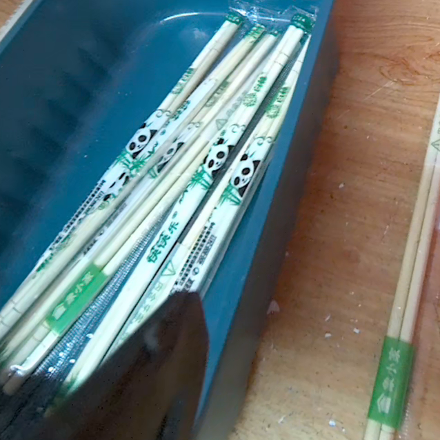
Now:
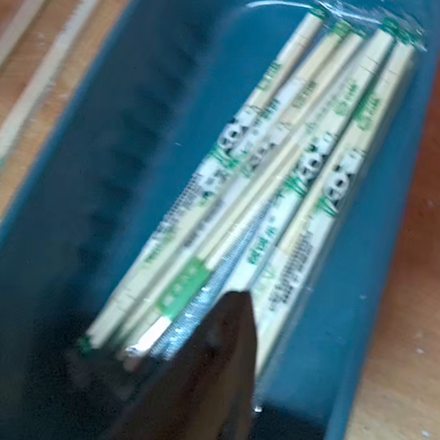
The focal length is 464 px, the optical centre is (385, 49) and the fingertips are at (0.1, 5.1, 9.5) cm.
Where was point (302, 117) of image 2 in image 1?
[214, 115]
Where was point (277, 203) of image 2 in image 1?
[182, 198]
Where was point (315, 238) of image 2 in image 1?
[218, 229]
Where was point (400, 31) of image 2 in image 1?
[309, 24]
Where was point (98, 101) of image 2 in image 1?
out of view
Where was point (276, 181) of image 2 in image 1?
[183, 178]
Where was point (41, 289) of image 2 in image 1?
out of view
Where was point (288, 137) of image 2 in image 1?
[198, 135]
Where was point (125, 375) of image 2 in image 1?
[3, 399]
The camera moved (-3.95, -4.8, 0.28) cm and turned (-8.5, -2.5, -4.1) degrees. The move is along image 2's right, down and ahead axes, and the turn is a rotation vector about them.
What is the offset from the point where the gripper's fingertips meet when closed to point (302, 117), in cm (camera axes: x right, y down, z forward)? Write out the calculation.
In image 1: (214, 115)
Lens distortion: small
With the camera's turn undone = (214, 115) rotated by (8.5, 2.5, 4.1) degrees = (236, 34)
Disparity in y = 34 - 117 = -83 px
Pixels from centre = 34 - 49 = -15 px
Depth = (focal length * move down - pixels from centre * move ahead) / disparity = (464 * (-4.8) - (-15) * 0.28) / (-83) = (-2227.2 - (-4.2)) / (-83) = -2223 / (-83) = 26.8 cm
Right of the camera ~ -4.8 cm
Down from the camera ~ 3.7 cm
Offset = (right, down, depth) - fingertips = (-4.8, 3.7, 26.8) - (0.1, 5.1, 9.5) = (-4.9, -1.4, 17.3) cm
Between the fingers? no
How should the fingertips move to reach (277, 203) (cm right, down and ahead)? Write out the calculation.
In image 1: (182, 198)
Lens distortion: small
With the camera's turn undone = (182, 198) rotated by (8.5, 2.5, 4.1) degrees = (205, 110)
Disparity in y = 110 - 203 = -93 px
Pixels from centre = 110 - 49 = 61 px
Depth = (focal length * move down - pixels from centre * move ahead) / disparity = (464 * (-4.8) - 61 * 0.28) / (-93) = (-2227.2 - 17.08) / (-93) = -2244.28 / (-93) = 24.1 cm
Right of the camera ~ -5.6 cm
Down from the camera ~ 7.5 cm
Offset = (right, down, depth) - fingertips = (-5.6, 7.5, 24.1) - (0.1, 5.1, 9.5) = (-5.7, 2.4, 14.6) cm
Between the fingers? no
